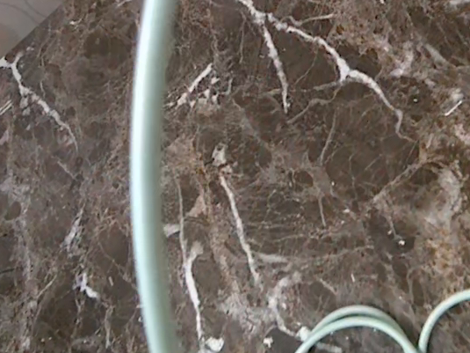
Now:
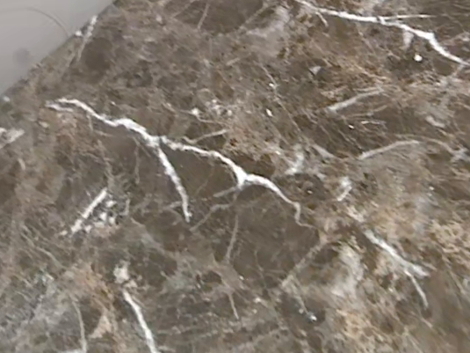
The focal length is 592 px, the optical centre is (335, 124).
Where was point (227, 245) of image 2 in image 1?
[321, 145]
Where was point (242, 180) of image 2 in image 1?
[345, 75]
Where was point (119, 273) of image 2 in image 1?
[217, 155]
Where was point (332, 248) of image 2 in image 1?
[431, 169]
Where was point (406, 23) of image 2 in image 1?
out of view
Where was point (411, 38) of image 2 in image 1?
out of view
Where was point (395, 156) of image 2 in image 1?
out of view
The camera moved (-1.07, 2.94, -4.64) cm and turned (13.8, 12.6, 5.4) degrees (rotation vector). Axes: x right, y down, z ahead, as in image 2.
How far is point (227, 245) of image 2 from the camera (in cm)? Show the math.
Match in image 1: (321, 145)
Lens distortion: small, but non-square pixels can throw off triangulation
Depth ≈ 39.6 cm
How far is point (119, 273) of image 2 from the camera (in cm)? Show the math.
Match in image 1: (217, 155)
Lens distortion: small, but non-square pixels can throw off triangulation
Depth ≈ 41.0 cm
